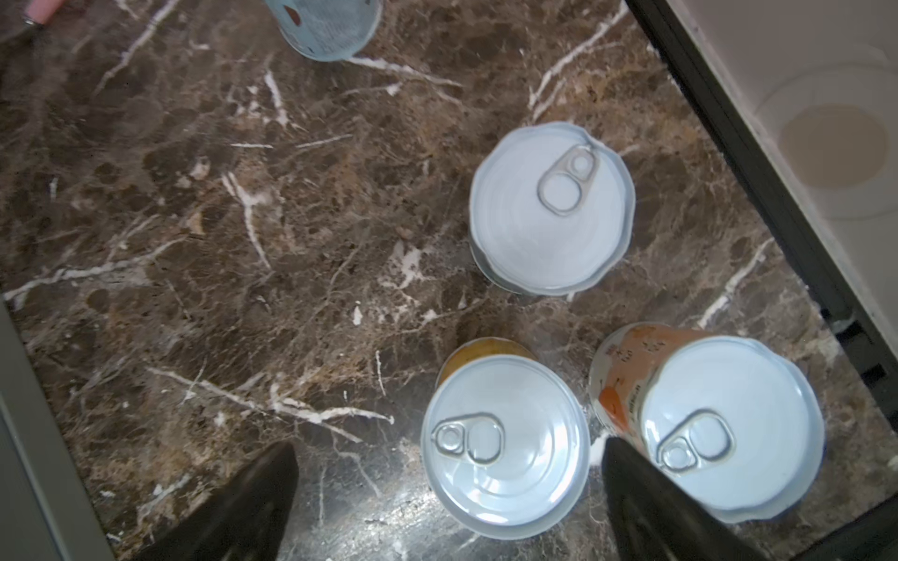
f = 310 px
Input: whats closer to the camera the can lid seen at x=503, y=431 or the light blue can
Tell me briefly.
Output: Looks like the can lid.
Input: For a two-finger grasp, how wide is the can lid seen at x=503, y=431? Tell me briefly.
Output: Somewhere near 0.074m.
